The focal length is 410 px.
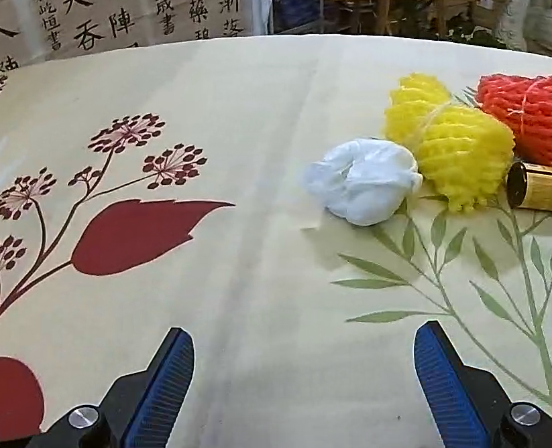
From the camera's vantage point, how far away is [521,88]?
0.631 feet

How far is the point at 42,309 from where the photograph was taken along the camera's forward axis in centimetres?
17.2

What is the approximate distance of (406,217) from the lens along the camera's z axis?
0.195 meters

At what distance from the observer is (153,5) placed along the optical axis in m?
0.923

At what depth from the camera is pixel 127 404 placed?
0.080 meters

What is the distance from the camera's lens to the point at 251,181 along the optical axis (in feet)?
0.741

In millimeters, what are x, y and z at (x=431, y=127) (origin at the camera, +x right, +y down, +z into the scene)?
(76, -48, 189)

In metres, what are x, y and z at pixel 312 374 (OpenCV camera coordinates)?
(0.013, 0.055, 0.142)

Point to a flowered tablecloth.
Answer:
[269,250]

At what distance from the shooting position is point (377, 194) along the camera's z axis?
0.174m

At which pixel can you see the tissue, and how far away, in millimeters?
[361, 179], 174 millimeters

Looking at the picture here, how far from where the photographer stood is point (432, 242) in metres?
0.183

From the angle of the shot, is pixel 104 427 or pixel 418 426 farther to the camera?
pixel 418 426

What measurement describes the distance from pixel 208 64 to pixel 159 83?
52mm

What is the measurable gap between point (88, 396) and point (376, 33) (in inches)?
54.11

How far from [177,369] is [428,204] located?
15.1cm

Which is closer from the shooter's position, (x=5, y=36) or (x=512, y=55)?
(x=512, y=55)

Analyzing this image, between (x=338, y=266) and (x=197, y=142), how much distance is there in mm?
134

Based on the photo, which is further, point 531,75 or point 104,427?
point 531,75
